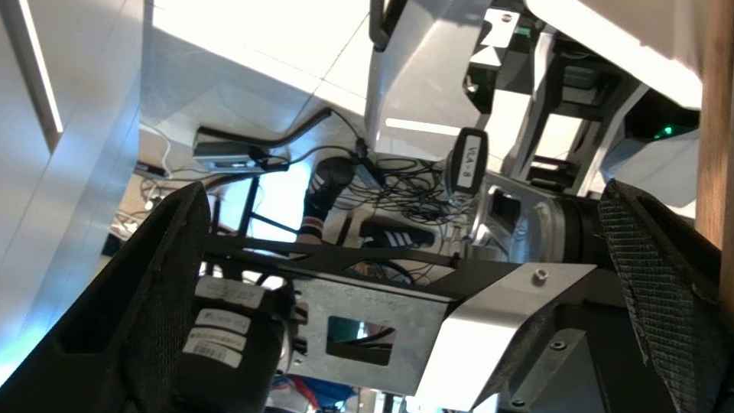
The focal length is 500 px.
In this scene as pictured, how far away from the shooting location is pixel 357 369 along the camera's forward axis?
416 millimetres

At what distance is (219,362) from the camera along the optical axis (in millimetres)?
327

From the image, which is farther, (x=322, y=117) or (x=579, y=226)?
(x=322, y=117)

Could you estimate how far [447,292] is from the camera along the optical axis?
1.118 ft

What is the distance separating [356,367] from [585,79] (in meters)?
0.48

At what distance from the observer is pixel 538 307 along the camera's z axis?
342 mm

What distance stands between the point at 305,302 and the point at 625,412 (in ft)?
0.73

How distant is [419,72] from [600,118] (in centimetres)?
25.2

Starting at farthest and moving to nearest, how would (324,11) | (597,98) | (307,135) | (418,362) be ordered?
(307,135) > (324,11) > (597,98) > (418,362)

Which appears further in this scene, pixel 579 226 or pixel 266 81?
pixel 266 81

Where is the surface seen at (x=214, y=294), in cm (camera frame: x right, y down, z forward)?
(-11.2, 6.4, 35.3)

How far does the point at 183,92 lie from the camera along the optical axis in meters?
1.29

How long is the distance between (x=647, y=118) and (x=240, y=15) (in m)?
0.77

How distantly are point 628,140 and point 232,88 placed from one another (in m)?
0.91

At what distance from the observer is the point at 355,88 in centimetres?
115.5

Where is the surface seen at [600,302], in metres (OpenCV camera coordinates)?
(0.164, 0.068, 0.344)

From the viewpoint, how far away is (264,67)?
3.751 feet

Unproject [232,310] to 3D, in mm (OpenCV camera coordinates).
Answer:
(-98, 75, 350)

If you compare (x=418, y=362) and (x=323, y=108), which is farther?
(x=323, y=108)

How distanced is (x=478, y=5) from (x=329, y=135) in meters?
0.84

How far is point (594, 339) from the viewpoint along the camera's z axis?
0.33 m

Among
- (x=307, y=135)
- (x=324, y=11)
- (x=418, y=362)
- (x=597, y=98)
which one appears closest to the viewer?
(x=418, y=362)

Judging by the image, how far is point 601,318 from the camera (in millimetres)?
339
